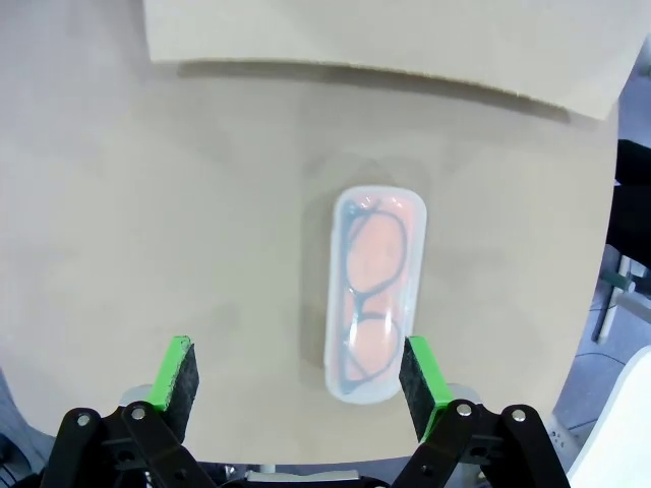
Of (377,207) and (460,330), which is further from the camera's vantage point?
(460,330)

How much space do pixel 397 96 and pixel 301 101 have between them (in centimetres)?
6.5

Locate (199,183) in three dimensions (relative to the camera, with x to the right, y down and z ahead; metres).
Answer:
(-0.085, -0.046, 0.235)

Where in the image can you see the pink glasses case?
(373, 291)

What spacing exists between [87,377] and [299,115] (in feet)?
0.932

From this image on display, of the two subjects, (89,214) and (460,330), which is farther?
(460,330)

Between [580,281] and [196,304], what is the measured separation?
33.8 cm

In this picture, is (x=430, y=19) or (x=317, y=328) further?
(x=317, y=328)

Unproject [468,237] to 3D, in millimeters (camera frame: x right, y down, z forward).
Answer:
(108, -11, 264)

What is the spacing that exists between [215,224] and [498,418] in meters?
0.208

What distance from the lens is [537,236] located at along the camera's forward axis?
0.272m

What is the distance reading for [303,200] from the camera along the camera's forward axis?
245mm

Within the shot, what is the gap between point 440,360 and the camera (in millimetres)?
294

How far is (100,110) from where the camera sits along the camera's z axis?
21.2 centimetres

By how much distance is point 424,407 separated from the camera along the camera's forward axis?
107 millimetres

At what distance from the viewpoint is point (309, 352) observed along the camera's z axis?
27.8 cm

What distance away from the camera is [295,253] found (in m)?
0.254

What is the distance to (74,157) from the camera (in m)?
0.218
